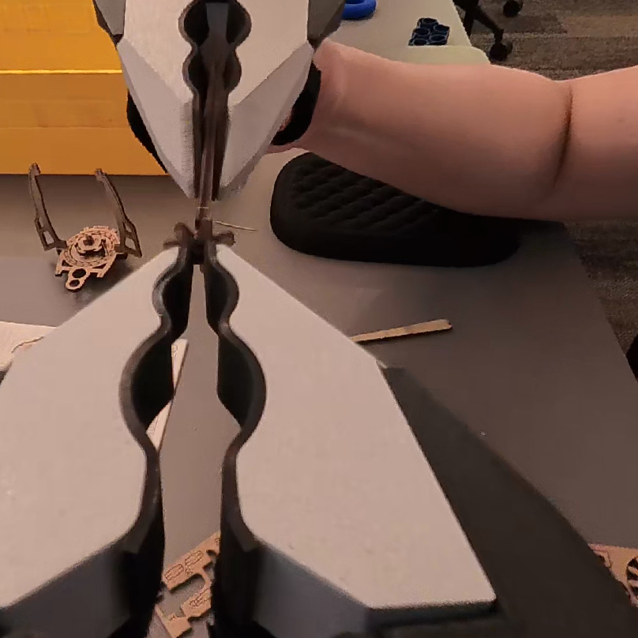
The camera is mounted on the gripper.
What's the distance between the yellow bin @ <4, 80> and the thin dark wooden strip @ <212, 114>?
A) 37 centimetres B) 23 centimetres C) 58 centimetres
A) 37 centimetres
Quick one: depth of point <595, 193>?
A) 123 centimetres B) 73 centimetres C) 43 centimetres D) 207 centimetres
C) 43 centimetres
Is the yellow bin @ <4, 80> further away from the camera than the thin dark wooden strip @ <212, 114>?
A) No B) Yes
B) Yes
Let me know the depth of point <140, 504>.
A) 7 centimetres B) 19 centimetres C) 4 centimetres D) 12 centimetres
A) 7 centimetres
Check whether the distance from the camera to point <478, 19> is below 100 centimetres.
A) Yes B) No
B) No
How far away does point <330, 219> sit from the point where this was shot?
A) 74 centimetres B) 48 centimetres C) 115 centimetres D) 31 centimetres
B) 48 centimetres
What's the camera's distance to point <470, 528>?
A) 8 centimetres B) 15 centimetres
A) 8 centimetres
Pick the farther one: point <420, 277> or point <423, 36>.
A) point <423, 36> B) point <420, 277>
A) point <423, 36>
